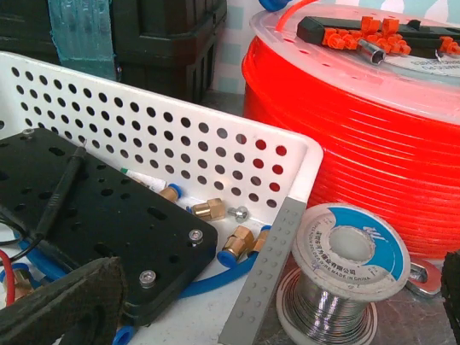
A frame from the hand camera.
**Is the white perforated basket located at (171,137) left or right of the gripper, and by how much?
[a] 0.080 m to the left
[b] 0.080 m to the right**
[a]

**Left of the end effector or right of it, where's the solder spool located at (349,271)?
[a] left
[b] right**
[b]

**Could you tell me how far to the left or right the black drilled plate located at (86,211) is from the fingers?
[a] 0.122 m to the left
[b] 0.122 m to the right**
[a]

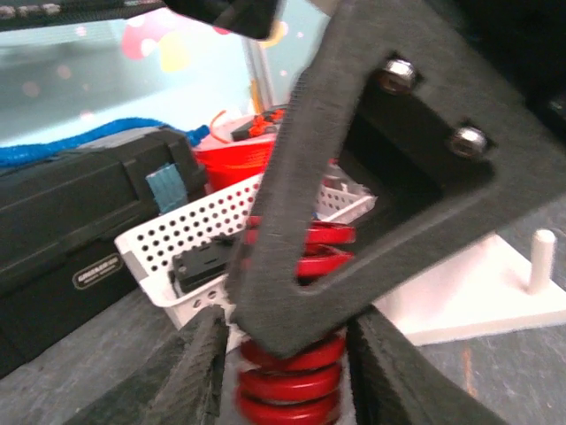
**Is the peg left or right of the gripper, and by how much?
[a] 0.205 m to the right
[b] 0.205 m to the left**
[a]

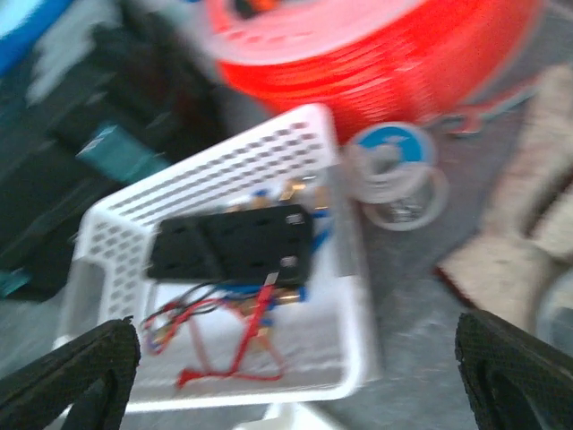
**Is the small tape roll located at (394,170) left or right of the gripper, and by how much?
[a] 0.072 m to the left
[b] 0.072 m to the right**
[b]

